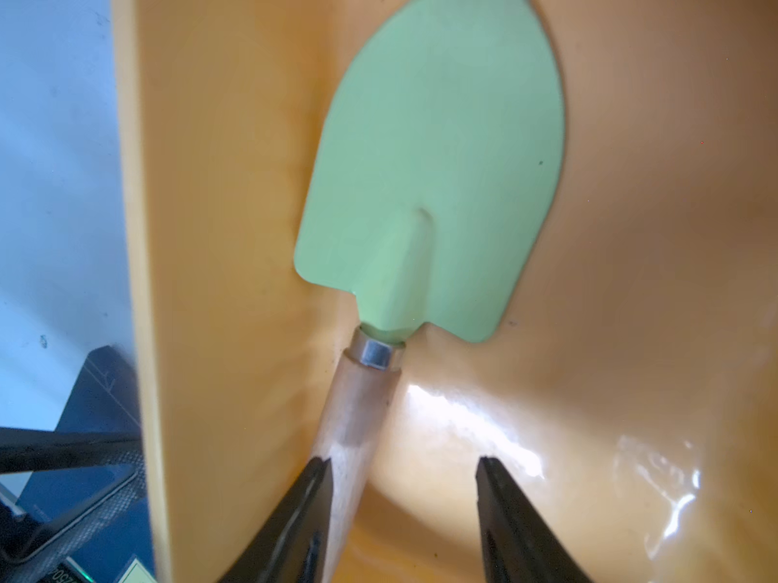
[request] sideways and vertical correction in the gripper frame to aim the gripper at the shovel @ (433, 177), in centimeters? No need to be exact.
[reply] right by 1 cm and up by 7 cm
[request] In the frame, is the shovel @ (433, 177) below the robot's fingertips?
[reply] no
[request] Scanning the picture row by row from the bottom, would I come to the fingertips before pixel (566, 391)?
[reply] yes
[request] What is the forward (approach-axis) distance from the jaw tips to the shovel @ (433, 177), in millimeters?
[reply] 43 mm
